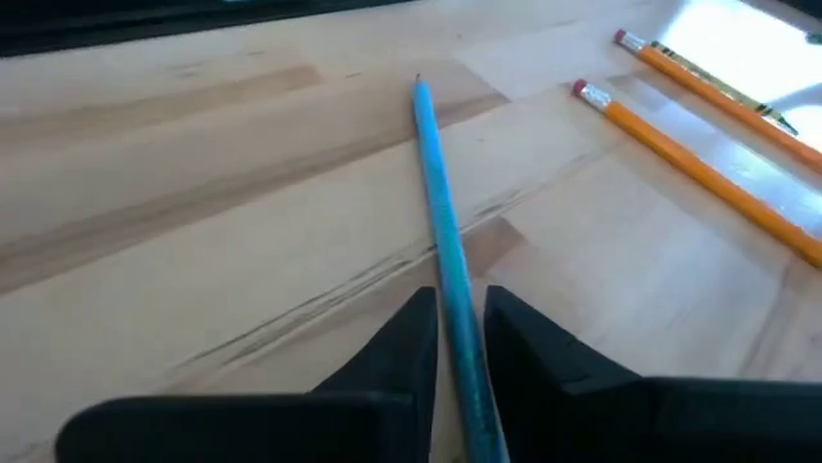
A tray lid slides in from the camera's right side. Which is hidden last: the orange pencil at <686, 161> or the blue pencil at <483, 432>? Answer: the blue pencil
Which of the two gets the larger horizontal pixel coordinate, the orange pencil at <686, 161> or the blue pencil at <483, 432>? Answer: the orange pencil
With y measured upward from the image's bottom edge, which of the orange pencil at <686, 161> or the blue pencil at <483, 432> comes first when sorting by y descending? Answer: the orange pencil
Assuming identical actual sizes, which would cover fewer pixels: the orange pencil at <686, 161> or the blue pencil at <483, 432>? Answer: the orange pencil
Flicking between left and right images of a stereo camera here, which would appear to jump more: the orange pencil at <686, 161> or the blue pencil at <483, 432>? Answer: the blue pencil
